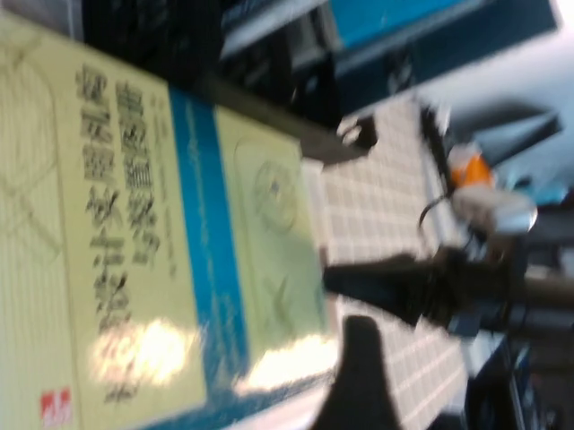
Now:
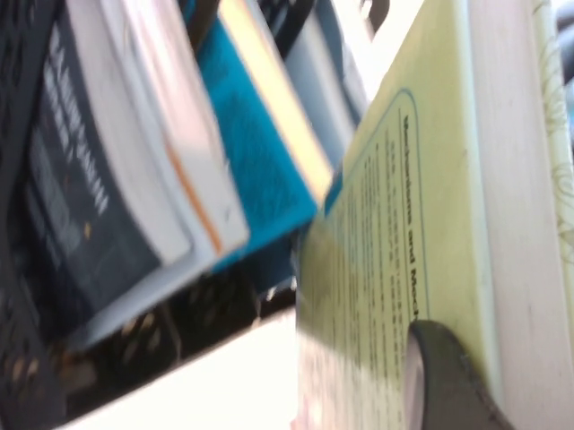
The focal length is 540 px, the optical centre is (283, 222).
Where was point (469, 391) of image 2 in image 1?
on the gripper
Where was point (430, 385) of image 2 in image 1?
on the gripper
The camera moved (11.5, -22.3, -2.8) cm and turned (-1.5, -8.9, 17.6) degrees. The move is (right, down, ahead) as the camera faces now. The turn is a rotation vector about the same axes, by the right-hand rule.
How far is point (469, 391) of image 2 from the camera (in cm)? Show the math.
In image 1: it moves with the camera, so can't triangulate
Estimated depth ≈ 8.1 cm
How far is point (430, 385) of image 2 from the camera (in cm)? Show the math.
In image 1: it moves with the camera, so can't triangulate
Estimated depth ≈ 8.2 cm
